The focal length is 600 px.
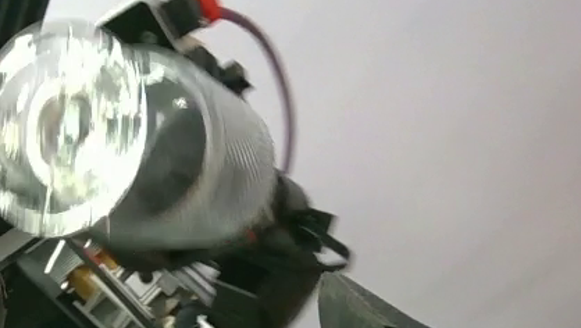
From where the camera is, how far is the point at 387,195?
75.2 centimetres

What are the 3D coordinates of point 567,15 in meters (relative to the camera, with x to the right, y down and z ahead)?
(0.250, -0.135, 0.613)

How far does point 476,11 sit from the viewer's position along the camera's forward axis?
0.64 meters

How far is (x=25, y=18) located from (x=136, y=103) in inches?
121.27

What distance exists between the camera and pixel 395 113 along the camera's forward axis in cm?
70.9

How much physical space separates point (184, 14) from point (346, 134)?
42.1 centimetres

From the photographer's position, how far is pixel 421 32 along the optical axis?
66.5cm

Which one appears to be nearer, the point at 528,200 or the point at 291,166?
the point at 528,200

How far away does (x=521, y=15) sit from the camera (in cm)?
62.6

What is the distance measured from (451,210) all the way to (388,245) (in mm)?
93

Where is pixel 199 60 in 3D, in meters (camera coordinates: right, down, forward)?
(-0.049, -0.054, 0.316)

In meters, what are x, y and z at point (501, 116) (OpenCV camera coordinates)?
(0.213, -0.048, 0.669)

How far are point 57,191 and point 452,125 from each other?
586 millimetres

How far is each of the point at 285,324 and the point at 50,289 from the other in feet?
14.87

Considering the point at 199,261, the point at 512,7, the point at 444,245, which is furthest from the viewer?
the point at 444,245

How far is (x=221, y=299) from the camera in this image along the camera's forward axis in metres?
0.40

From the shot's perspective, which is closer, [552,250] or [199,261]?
[199,261]

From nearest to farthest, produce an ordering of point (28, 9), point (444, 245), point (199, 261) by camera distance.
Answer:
1. point (199, 261)
2. point (444, 245)
3. point (28, 9)

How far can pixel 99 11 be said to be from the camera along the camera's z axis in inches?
31.64

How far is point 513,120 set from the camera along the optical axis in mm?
666

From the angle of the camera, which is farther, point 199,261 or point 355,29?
point 355,29

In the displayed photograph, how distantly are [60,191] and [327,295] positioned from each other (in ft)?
0.25

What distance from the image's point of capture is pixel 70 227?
0.16m
